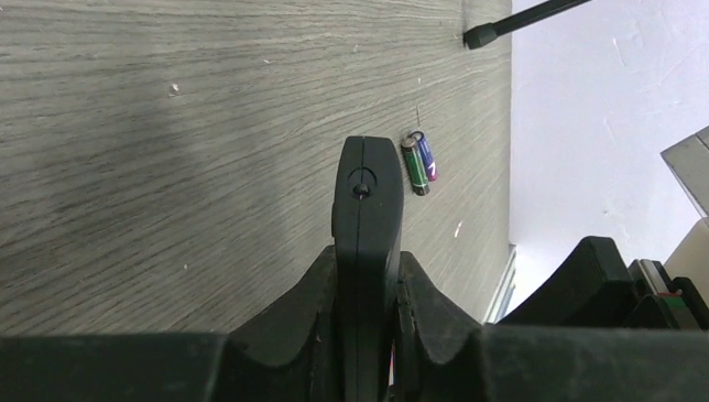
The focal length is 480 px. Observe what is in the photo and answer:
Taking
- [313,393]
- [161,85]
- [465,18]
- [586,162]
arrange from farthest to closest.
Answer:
[586,162] → [465,18] → [161,85] → [313,393]

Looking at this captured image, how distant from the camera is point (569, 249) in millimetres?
710

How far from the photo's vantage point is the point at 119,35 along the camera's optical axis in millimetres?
122

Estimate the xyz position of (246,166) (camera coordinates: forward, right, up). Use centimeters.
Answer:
(16.8, -3.8, 1.2)

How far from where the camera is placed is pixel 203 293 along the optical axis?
15.4 cm

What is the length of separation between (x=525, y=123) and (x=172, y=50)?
614 mm

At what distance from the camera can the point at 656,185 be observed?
0.63m

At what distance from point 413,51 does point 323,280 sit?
230 mm

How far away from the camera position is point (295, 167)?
0.641 feet

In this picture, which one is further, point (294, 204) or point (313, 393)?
point (294, 204)

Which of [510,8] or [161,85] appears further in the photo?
[510,8]

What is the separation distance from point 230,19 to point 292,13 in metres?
0.04

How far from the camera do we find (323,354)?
0.255 feet

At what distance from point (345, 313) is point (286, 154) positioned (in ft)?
0.35

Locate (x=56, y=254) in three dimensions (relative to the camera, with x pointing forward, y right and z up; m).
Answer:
(0.111, -0.068, -0.012)

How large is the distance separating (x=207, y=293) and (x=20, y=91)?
7.8cm

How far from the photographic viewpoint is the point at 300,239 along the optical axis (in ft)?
0.66

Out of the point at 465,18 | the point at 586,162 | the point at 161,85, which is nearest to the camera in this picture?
the point at 161,85

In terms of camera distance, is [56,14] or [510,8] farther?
[510,8]

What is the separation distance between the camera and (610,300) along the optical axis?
0.15m

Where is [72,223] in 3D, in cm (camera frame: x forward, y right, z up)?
(11.4, -6.7, -0.5)

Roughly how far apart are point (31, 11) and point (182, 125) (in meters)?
0.05

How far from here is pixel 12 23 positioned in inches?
3.95
